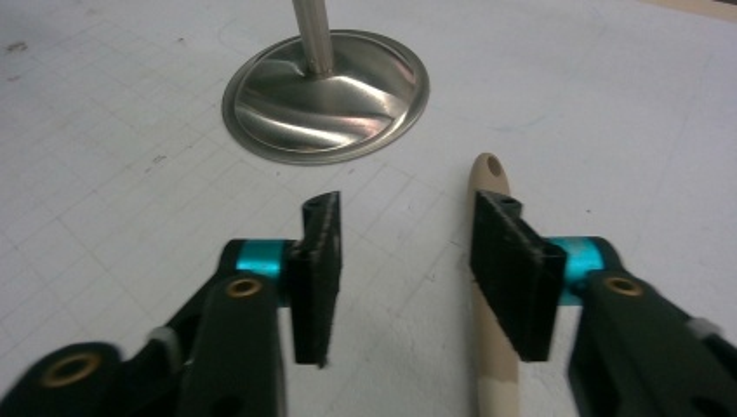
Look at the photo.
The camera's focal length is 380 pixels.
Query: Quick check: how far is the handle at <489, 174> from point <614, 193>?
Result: 0.070 m
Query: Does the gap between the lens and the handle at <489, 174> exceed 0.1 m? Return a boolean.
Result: True
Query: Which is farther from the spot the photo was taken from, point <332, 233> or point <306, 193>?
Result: Point <306, 193>
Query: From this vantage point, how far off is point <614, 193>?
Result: 0.201 m
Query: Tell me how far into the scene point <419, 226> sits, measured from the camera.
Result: 0.198 m
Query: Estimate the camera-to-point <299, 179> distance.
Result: 0.224 m
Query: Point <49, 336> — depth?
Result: 0.179 m
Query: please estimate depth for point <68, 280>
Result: 0.196 m
